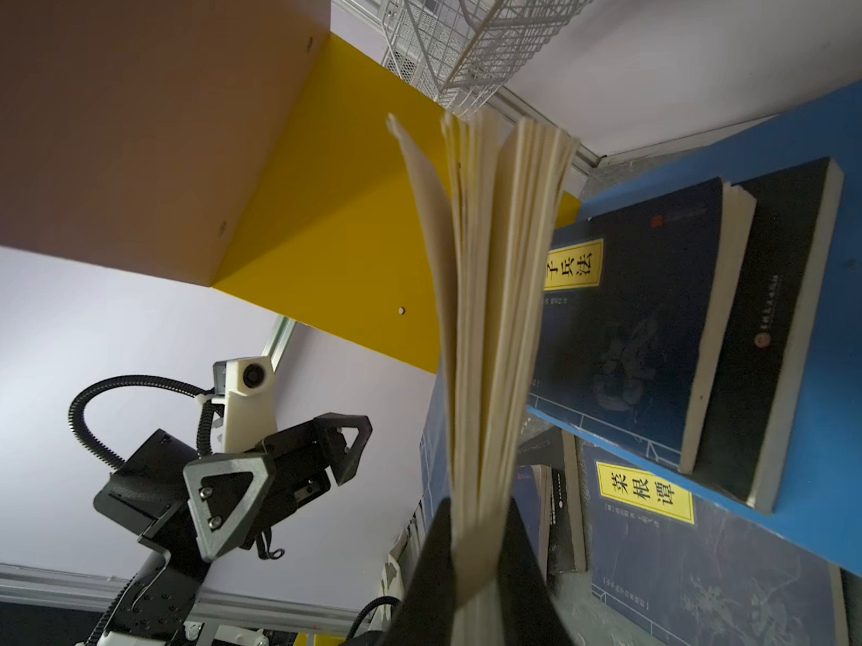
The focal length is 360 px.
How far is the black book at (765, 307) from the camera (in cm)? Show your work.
Physical span ~ 14.4 cm
Opposite edges: (727, 494), (794, 167)
Span in the image = sqrt((794 - 727)**2 + (494 - 167)**2) = 334 px
Distance = focal length * physical span / span in the image = 360 * 14.4 / 334 = 15.5 cm
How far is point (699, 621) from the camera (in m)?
0.263
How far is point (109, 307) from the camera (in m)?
0.562
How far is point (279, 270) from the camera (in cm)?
26.4
